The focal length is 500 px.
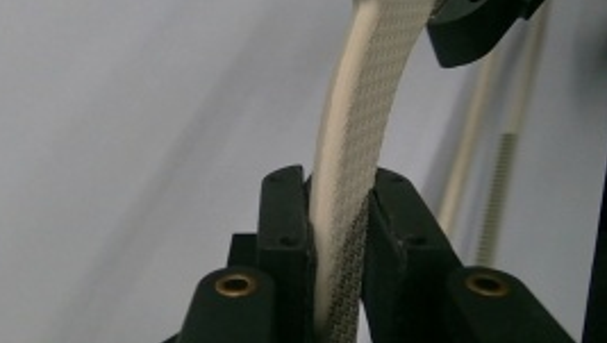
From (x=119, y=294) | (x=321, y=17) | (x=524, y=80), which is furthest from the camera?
(x=321, y=17)

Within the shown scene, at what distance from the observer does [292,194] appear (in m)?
0.091

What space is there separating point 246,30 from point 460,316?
26.1cm

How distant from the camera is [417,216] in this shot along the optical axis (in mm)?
84

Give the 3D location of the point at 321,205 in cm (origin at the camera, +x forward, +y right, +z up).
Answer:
(8.4, 0.3, -0.6)

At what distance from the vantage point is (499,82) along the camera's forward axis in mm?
275

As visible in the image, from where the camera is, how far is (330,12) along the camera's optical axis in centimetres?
30.6

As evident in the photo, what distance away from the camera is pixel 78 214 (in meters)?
0.228

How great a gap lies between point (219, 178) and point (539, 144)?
0.528ft

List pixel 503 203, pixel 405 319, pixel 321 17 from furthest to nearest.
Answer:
pixel 321 17, pixel 503 203, pixel 405 319

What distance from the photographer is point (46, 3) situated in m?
0.310

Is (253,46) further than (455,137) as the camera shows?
Yes

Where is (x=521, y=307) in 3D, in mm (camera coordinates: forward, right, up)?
(64, 28, -18)

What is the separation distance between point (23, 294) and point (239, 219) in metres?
0.099

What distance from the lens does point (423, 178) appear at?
0.241 m

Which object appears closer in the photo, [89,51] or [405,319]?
[405,319]

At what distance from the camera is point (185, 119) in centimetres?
26.0

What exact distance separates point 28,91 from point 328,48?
0.563ft

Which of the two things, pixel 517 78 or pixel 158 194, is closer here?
pixel 158 194

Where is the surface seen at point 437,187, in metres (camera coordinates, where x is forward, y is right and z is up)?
(0.239, 0.064, -0.008)

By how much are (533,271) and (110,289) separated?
18.3cm

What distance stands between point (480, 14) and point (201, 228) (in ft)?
0.500

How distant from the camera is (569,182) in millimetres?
241
